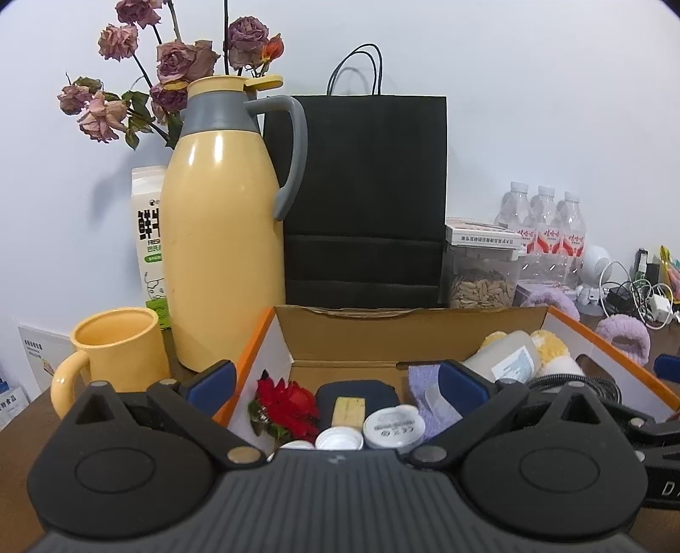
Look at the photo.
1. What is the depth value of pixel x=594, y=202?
48.2 centimetres.
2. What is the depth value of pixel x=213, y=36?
43.1 centimetres.
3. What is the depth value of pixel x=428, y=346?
33.1 centimetres.
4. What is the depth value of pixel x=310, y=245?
43.1 centimetres.
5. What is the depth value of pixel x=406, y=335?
32.7 centimetres.
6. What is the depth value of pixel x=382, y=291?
43.6 centimetres.
